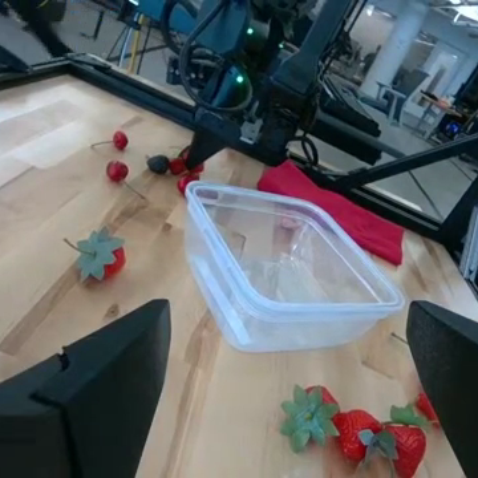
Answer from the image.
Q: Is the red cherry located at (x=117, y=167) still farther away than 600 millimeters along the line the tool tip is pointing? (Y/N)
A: N.
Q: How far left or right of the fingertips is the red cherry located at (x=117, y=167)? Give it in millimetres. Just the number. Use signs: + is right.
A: -160
